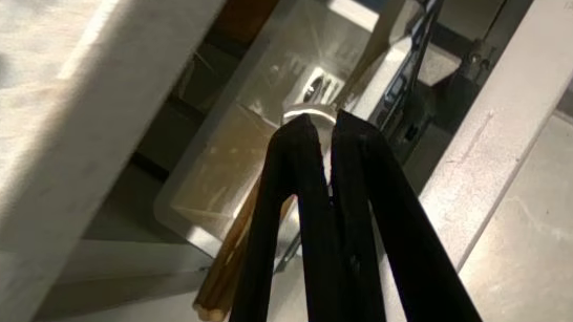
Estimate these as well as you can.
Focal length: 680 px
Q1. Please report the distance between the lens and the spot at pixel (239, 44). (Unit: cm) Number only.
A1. 43.6

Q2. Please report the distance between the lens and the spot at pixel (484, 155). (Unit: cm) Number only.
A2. 18.0

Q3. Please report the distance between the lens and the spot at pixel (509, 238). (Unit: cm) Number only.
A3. 88.8

